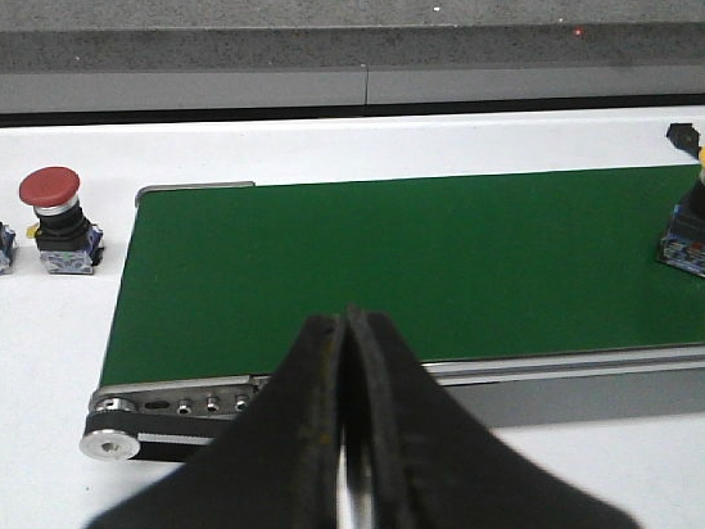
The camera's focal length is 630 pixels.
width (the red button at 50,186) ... 3.7 centimeters
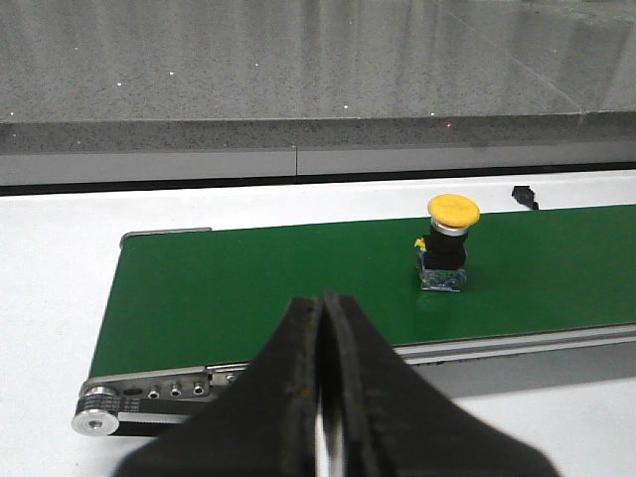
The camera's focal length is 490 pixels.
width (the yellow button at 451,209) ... 3.7 centimeters
